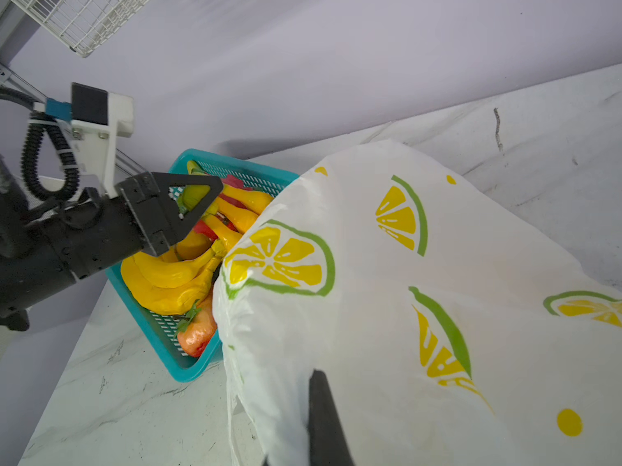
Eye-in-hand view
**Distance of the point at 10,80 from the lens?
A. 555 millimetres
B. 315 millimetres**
A

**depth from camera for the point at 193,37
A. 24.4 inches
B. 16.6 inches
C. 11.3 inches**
B

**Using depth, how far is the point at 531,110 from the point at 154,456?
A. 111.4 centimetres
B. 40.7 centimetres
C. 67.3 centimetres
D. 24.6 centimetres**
C

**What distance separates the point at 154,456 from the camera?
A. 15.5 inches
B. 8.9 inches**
A

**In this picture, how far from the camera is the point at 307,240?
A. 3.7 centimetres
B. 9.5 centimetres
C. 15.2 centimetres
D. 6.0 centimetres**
C

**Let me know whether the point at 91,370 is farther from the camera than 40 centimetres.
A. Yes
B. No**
A

